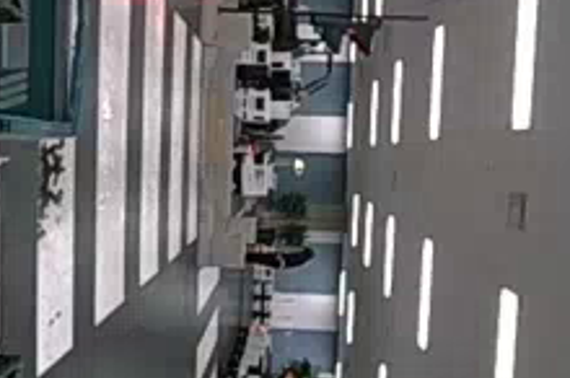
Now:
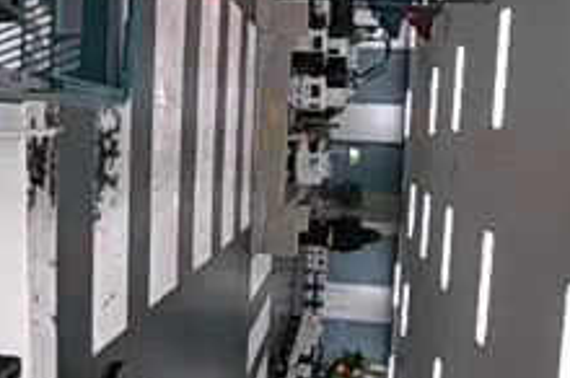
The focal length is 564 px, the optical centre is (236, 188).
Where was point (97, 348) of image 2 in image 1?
[41, 369]
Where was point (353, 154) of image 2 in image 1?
[298, 164]
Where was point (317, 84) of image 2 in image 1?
[261, 96]
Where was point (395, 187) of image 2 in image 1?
[339, 197]
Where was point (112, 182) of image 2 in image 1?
[56, 198]
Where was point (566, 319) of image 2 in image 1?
[500, 322]
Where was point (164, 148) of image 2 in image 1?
[110, 162]
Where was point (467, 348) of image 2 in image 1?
[410, 353]
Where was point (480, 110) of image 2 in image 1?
[418, 122]
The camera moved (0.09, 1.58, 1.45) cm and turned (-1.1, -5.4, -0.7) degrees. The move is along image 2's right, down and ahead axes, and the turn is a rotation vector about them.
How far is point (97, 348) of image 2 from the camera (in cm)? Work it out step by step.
Match in image 1: (41, 369)
Lens distortion: small
With the camera's turn undone = (41, 369) rotated by (1.1, 5.4, 0.7) degrees = (98, 350)
Shift in y = 350 - 348 = 2 px, too small to triangulate
Estimated depth ≈ 259.4 cm
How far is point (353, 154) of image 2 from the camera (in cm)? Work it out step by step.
Match in image 1: (298, 164)
Lens distortion: small
With the camera's turn undone = (298, 164) rotated by (1.1, 5.4, 0.7) degrees = (353, 154)
Shift in x = 353 - 353 = 0 px, too small to triangulate
Estimated depth ≈ 1273.4 cm
